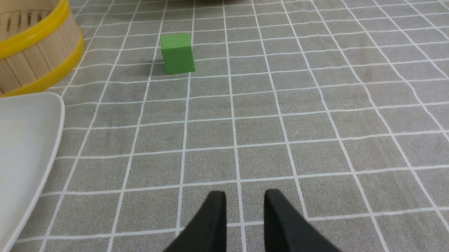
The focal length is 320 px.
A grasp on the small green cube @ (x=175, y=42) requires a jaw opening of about 3.3 cm.
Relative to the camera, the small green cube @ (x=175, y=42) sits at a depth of 35.5 cm.
